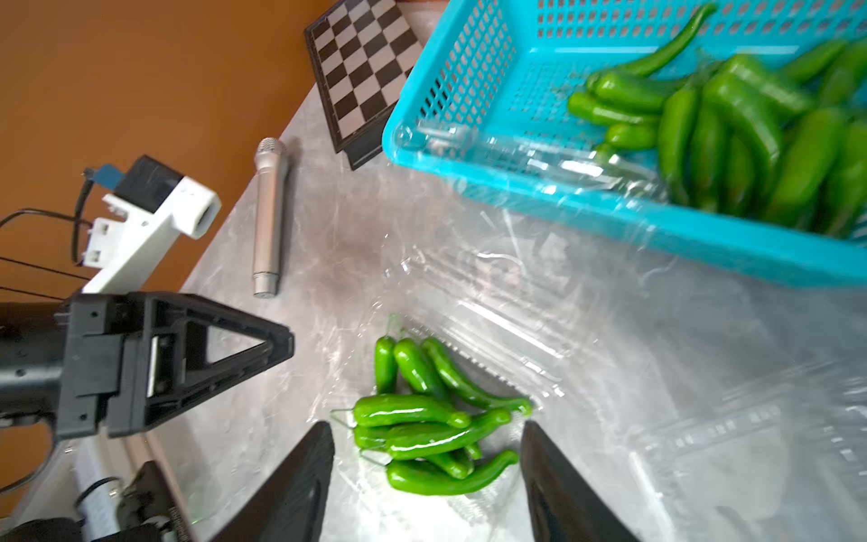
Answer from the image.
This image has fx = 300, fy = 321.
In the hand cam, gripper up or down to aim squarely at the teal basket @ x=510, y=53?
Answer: Up
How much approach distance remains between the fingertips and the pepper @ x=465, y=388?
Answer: 12.4 centimeters
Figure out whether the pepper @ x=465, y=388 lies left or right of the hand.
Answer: Right
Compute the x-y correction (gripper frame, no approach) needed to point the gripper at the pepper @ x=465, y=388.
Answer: Right 3.3 centimeters, down 11.4 centimeters
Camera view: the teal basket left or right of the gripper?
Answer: Right
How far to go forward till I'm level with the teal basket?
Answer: 35.7 centimeters
